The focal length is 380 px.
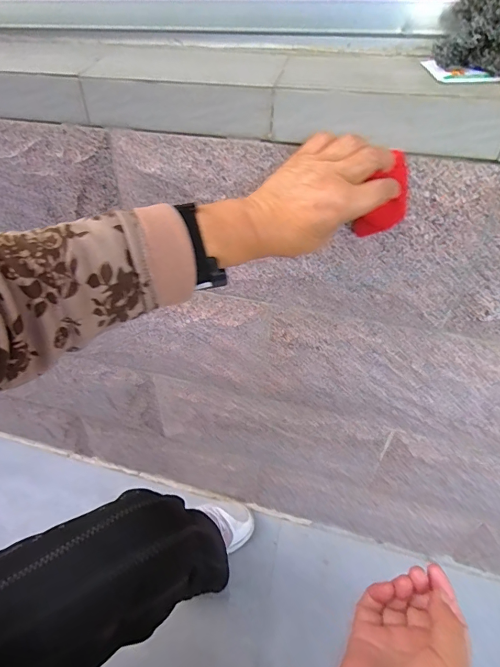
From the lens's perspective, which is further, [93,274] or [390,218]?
[390,218]

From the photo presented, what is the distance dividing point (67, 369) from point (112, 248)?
1.611 feet

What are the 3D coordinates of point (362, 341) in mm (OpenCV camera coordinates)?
(141, 7, 500)

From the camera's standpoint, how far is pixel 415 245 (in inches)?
15.66

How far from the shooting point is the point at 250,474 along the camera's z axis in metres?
0.800

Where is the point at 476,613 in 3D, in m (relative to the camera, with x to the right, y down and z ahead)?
(0.419, 0.515, 0.796)

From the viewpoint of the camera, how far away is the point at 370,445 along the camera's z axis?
64.5 centimetres

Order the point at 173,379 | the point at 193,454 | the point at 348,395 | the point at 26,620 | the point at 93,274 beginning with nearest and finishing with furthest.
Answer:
the point at 93,274 < the point at 26,620 < the point at 348,395 < the point at 173,379 < the point at 193,454

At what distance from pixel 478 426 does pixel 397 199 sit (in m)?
0.364

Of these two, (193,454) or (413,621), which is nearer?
(413,621)

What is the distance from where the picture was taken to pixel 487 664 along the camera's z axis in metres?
0.759

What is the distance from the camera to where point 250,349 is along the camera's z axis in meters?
0.561

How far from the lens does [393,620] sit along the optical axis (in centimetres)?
33.6

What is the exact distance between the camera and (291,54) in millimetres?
386

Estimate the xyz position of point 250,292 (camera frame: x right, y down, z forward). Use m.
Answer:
(-0.001, -0.055, 0.489)

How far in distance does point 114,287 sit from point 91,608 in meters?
0.298

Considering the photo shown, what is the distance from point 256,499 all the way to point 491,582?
1.536 feet

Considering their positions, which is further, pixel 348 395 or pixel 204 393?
pixel 204 393

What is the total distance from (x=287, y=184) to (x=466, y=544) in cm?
77.7

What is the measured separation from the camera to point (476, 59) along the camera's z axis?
328 millimetres

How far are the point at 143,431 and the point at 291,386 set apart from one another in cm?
36.5

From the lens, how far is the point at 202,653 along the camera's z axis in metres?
0.749

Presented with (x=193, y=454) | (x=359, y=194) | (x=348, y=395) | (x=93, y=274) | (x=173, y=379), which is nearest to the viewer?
(x=93, y=274)
